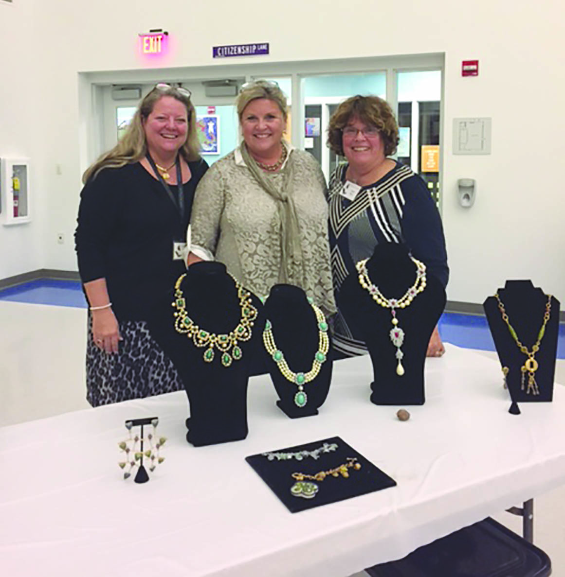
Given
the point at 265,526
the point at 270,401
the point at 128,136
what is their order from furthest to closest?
1. the point at 128,136
2. the point at 270,401
3. the point at 265,526

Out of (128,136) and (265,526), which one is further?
(128,136)

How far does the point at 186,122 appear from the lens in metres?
2.04

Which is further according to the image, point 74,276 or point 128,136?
point 74,276

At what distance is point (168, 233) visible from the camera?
79.5 inches

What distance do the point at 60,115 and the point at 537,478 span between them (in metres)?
6.24

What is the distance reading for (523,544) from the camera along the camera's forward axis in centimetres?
150

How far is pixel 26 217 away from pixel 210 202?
16.8ft

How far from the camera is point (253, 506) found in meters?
1.12

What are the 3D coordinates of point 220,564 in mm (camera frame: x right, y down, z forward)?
(-93, 412, 961)

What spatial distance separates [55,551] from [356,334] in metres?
1.15

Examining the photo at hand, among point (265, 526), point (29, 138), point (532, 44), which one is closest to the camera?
point (265, 526)

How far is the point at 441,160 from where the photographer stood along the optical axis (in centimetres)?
536

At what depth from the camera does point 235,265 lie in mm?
1987

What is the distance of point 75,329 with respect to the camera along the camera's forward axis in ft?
15.7

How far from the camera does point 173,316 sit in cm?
135

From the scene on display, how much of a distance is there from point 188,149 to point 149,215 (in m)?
0.29

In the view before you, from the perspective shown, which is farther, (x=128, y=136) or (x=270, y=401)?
(x=128, y=136)

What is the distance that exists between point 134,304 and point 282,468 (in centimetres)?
94

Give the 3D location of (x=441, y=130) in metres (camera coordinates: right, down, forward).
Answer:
(1.29, -1.29, 5.25)

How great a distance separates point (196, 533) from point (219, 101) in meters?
5.55

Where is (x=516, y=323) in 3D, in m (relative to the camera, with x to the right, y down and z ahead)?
(0.58, 0.09, 1.59)

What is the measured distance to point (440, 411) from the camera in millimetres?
1523
